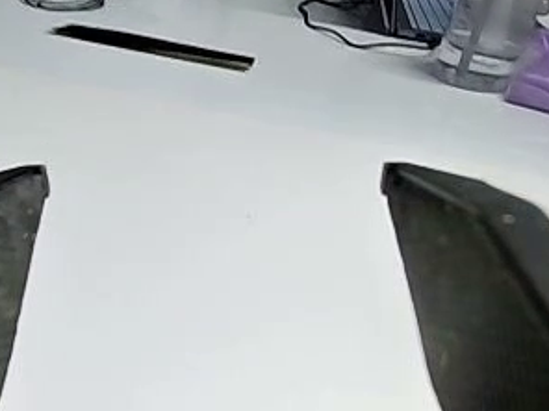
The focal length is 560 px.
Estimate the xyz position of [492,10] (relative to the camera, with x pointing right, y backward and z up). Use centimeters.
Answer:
(22.6, -58.6, 20.4)

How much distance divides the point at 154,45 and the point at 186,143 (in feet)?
0.676

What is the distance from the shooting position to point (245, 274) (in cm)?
30.8

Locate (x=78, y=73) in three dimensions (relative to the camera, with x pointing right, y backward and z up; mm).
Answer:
(-176, -485, 119)

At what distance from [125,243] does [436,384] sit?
24.8cm

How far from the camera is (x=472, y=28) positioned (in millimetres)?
606

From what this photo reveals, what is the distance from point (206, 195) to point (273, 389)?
146mm

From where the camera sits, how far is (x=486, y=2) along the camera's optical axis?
0.586 m

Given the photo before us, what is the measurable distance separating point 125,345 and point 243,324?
57mm

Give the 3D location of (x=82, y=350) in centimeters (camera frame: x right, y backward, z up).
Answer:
(-8.4, -24.9, -6.3)

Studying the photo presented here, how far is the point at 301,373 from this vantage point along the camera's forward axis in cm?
26.2

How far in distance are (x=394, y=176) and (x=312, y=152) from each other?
0.341 meters

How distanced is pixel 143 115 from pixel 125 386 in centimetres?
25.1

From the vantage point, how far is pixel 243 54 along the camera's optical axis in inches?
23.29

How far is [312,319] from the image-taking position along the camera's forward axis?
0.290 m

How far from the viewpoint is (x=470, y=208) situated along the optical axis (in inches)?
2.99

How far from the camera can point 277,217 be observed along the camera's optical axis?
0.356 metres

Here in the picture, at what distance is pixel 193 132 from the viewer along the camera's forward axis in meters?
0.429
